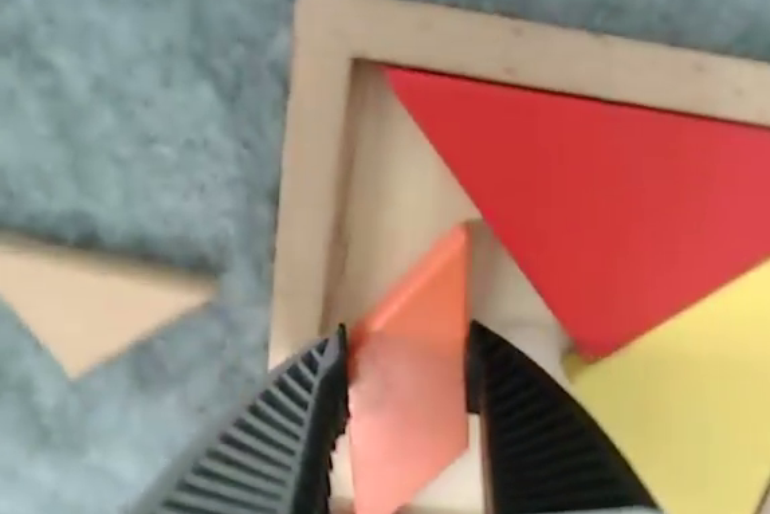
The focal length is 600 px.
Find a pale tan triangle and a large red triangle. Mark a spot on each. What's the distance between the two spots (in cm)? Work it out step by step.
Pale tan triangle: pixel (82, 306), depth ≈ 11.9 cm
Large red triangle: pixel (632, 207), depth ≈ 11.4 cm
Gap in the image plane ≈ 10.8 cm
Depth gap = 11.9 − 11.4 = 0.5 cm
Distance = √(gap in the image plane² + depth gap²) = √(10.8² + 0.5²) = 10.8 cm
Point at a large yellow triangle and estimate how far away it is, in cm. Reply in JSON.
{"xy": [723, 407], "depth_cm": 13.1}
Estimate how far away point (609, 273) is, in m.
0.119
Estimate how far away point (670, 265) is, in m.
0.119
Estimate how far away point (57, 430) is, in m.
0.139
